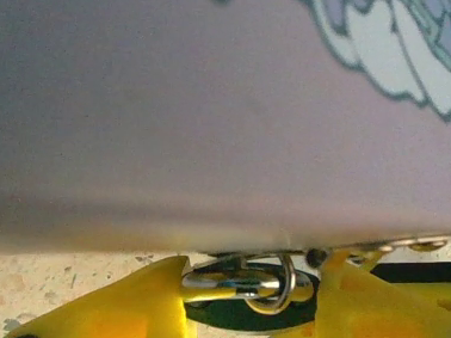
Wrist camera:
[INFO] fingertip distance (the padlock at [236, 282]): 0.6 in.
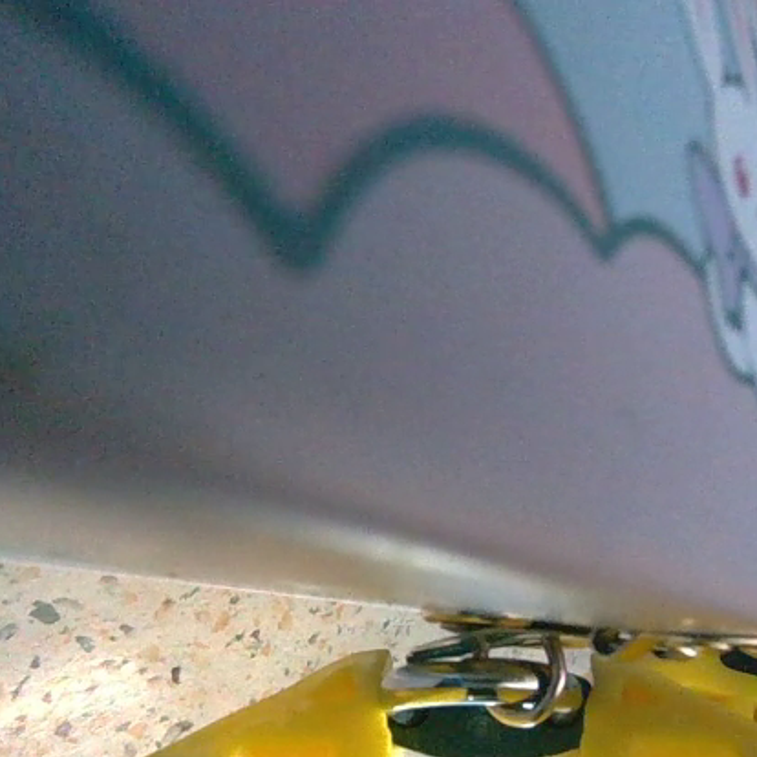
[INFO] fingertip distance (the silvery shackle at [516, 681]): 0.5 in.
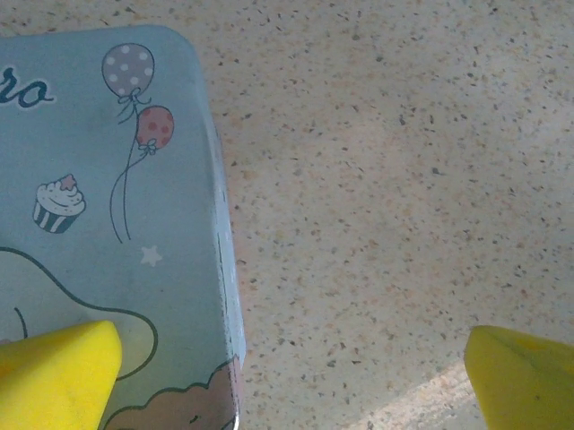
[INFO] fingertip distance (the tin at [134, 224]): 2.1 in.
